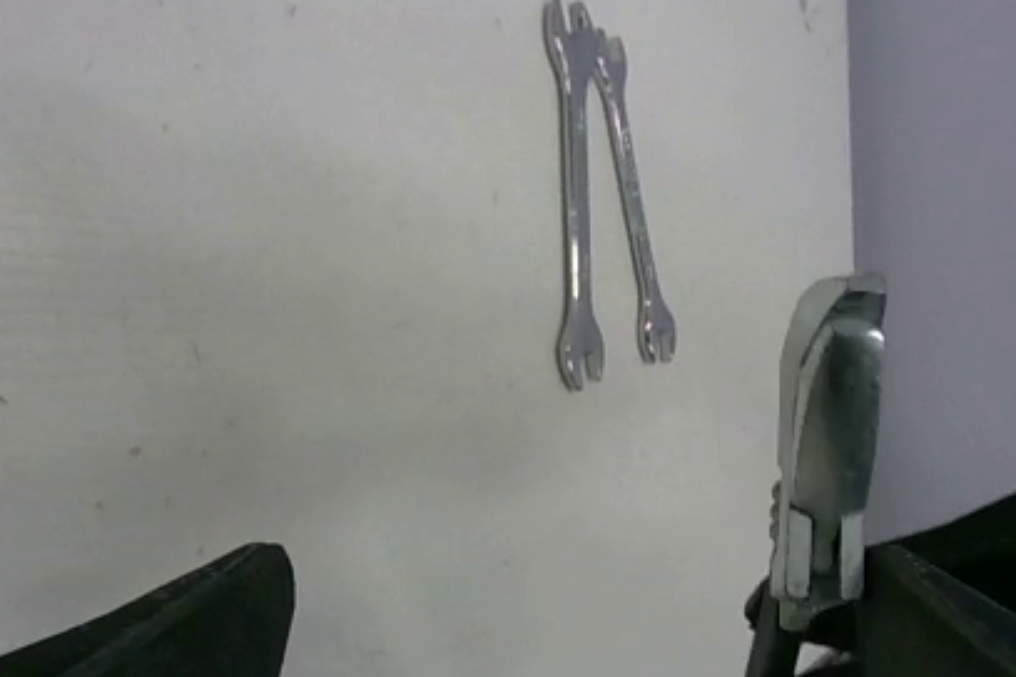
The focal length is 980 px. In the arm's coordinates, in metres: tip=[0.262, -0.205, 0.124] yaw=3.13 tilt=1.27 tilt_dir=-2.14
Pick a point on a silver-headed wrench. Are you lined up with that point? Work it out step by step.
Silver-headed wrench: at (576, 46)
Where the gripper would land, going straight down: (70, 552)
Offset right in the image ≈ 0.200 m
Offset up in the image ≈ 0.199 m
Image right, in the arm's axes = (cos(yaw), sin(yaw)) = (cos(3.13), sin(3.13)) = (-1.000, 0.012)
Image up, in the arm's axes = (-sin(yaw), cos(yaw)) = (-0.012, -1.000)
Move = offset right × image right + offset up × image up = 0.200 × (-1.000, 0.012) + 0.199 × (-0.012, -1.000) = (-0.202, -0.197) m
Target = tip + move = (0.262, -0.205) + (-0.202, -0.197) = (0.060, -0.402) m
Distance to move = √((-0.202)² + (-0.197)²) = 0.282 m
Lined up (within 0.02 m)? 0.282 ≥ 0.02, so no
